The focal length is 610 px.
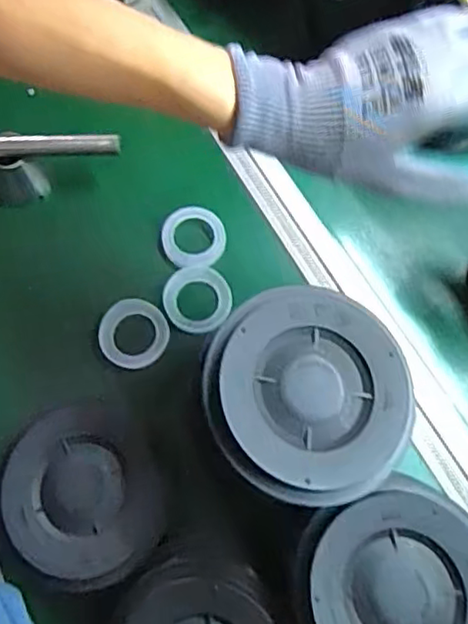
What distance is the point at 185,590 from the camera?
16.22 inches

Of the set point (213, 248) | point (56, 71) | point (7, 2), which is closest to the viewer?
point (7, 2)

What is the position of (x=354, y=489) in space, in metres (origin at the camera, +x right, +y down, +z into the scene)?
(0.065, 0.095, 0.358)

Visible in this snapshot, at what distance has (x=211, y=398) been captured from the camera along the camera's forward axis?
0.367 metres

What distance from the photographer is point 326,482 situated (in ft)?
1.159

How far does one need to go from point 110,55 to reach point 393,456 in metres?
0.272

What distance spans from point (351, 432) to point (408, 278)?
26.0cm

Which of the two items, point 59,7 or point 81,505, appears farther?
point 81,505

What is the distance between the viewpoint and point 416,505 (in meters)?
0.404

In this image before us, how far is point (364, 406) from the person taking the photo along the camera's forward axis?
36.9 cm

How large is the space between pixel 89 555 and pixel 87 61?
0.322 metres

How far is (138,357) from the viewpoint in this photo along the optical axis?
0.521m

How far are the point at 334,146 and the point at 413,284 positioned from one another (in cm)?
27.8

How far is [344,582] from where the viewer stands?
1.299 feet

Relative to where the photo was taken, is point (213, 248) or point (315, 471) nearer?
point (315, 471)

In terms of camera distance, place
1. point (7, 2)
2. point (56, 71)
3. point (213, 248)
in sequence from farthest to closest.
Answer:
point (213, 248) > point (56, 71) > point (7, 2)

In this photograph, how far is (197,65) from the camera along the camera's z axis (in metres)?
0.330

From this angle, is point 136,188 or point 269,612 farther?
point 136,188

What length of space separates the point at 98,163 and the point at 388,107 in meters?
0.344

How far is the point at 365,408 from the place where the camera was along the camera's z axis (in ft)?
1.210

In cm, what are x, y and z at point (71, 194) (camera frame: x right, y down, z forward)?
(-15.7, -11.4, 56.8)

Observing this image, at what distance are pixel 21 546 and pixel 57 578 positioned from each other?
0.031m

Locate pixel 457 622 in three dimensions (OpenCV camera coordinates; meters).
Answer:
(0.128, 0.176, 0.395)
